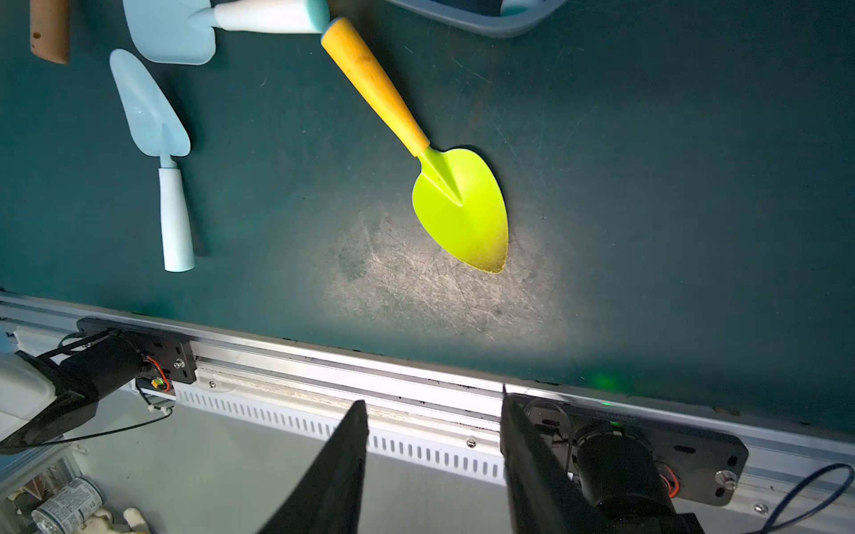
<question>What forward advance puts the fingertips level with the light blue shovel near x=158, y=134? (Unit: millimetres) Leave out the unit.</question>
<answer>255</answer>
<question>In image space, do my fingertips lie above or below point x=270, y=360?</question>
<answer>below</answer>
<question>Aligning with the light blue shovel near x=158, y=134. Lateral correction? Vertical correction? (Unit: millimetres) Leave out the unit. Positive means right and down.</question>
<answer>(-278, -52)</answer>
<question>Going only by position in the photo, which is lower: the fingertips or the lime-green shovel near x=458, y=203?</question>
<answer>the fingertips</answer>
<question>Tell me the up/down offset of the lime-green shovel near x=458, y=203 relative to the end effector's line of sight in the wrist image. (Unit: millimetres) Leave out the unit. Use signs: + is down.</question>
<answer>-9</answer>
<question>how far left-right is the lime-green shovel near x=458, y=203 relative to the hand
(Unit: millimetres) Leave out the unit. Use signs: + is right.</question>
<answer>+20</answer>
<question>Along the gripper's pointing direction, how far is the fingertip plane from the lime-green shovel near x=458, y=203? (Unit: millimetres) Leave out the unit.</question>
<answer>185</answer>
